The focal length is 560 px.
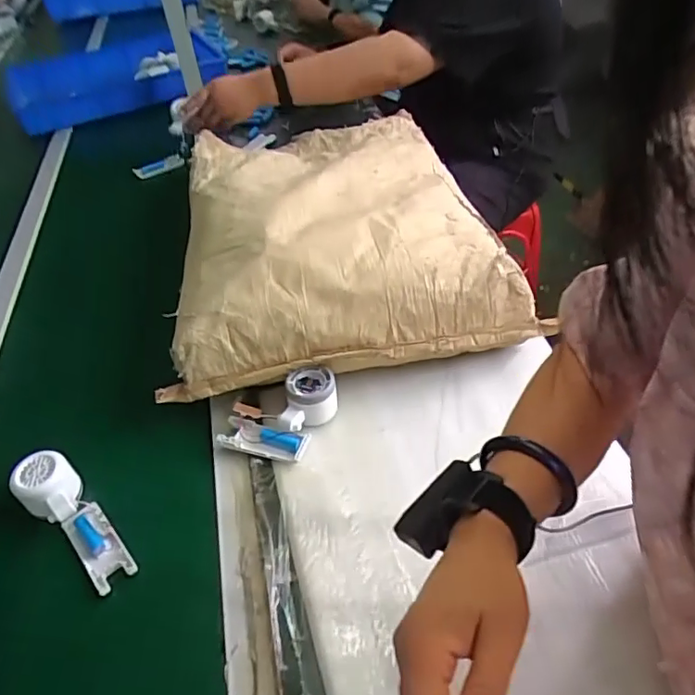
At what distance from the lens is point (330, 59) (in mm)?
1188

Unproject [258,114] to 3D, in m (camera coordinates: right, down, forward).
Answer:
(-0.191, -0.497, 1.193)

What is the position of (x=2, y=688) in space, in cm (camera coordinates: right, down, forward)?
(-42.6, 42.1, 69.1)

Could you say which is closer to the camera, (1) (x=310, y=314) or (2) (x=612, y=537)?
(2) (x=612, y=537)

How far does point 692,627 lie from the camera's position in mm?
288

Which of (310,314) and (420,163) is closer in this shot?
(310,314)

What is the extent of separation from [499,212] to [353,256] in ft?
2.453

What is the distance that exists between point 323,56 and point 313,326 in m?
0.803

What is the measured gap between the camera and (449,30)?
3.734ft

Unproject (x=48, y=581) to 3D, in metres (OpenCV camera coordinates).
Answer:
(-0.381, 0.298, 0.713)

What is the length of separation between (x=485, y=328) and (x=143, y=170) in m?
0.797

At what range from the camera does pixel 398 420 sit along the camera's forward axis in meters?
0.665

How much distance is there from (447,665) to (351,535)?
286mm

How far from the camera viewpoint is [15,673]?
2.283ft

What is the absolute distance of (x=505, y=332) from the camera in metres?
0.694

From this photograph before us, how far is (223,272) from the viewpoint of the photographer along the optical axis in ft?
2.254

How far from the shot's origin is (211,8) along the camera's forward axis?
1.783m

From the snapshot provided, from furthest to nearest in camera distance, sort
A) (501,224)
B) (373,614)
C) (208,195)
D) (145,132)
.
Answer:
1. (501,224)
2. (145,132)
3. (208,195)
4. (373,614)

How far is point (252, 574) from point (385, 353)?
0.926 feet

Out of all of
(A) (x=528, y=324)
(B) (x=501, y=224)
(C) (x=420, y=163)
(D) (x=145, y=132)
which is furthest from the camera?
(B) (x=501, y=224)

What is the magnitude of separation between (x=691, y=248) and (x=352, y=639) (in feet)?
1.373

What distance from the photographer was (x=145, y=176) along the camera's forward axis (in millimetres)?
1124

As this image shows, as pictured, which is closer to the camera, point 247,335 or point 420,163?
point 247,335
